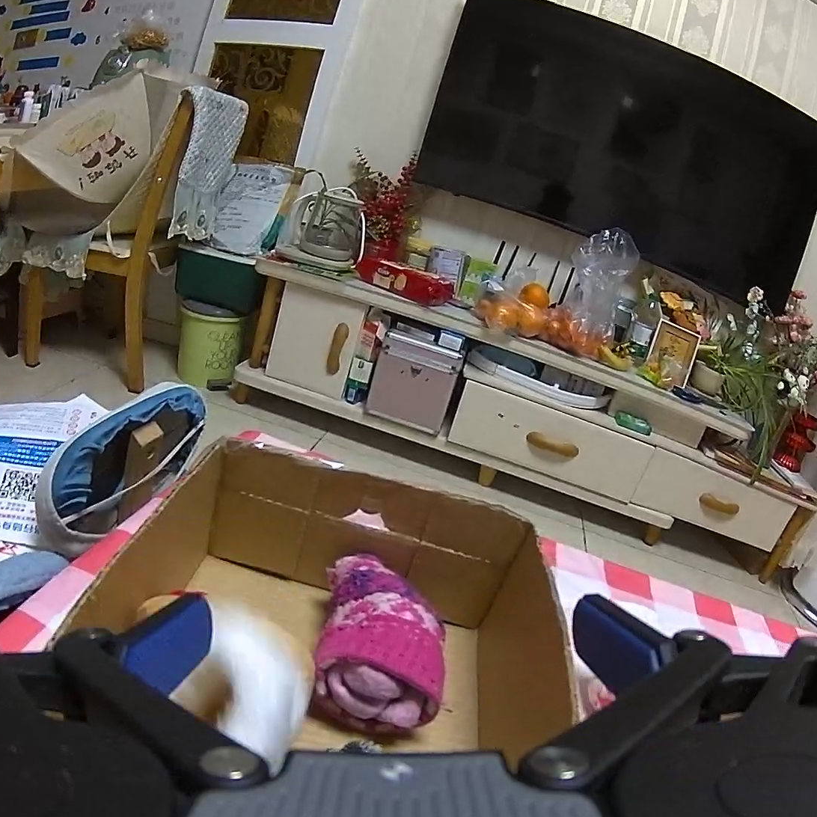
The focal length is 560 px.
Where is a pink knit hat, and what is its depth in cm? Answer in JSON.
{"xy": [380, 644], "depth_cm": 26.0}
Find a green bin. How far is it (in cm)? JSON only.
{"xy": [209, 345], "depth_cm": 147.0}
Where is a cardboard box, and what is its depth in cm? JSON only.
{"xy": [369, 536], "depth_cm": 33.7}
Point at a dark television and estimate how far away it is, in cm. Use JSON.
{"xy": [623, 147], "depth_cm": 119.9}
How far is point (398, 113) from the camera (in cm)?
133.2
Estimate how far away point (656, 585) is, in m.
0.474
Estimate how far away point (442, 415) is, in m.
1.326
